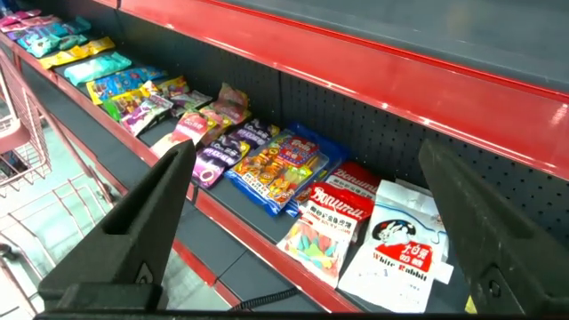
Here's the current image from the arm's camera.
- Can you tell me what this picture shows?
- Two dark gripper fingers are in front of a store shelf with a row of colourful candy bags, with a shopping cart off to the left.
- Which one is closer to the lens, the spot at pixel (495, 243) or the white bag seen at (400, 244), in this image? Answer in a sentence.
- Weighing the spot at pixel (495, 243) against the white bag seen at (400, 244) for camera distance, the nearer is the spot at pixel (495, 243).
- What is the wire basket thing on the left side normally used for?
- It is a shopping cart, used for carrying items around a store.
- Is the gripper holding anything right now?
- No, it's open and empty.
